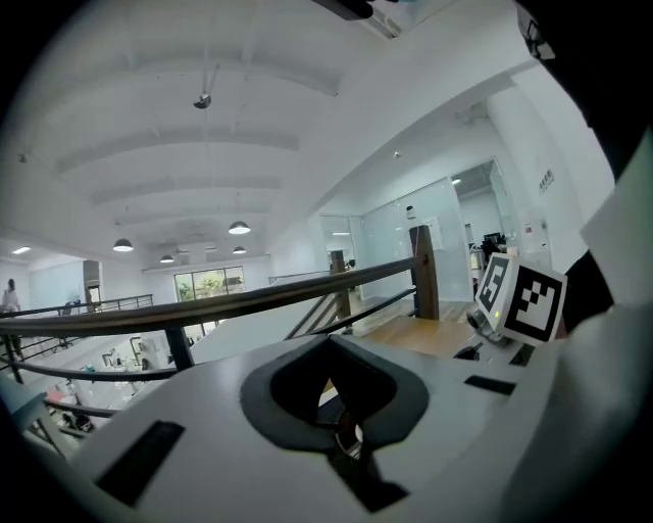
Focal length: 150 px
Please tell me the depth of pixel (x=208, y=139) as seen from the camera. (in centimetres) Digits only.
188.1
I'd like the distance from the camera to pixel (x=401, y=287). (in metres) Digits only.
3.262
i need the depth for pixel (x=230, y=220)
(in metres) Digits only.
4.542
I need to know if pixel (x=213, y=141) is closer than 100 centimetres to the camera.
no
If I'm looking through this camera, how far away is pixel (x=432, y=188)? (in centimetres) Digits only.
256.3
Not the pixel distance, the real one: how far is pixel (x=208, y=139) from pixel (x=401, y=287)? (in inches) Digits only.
191.9
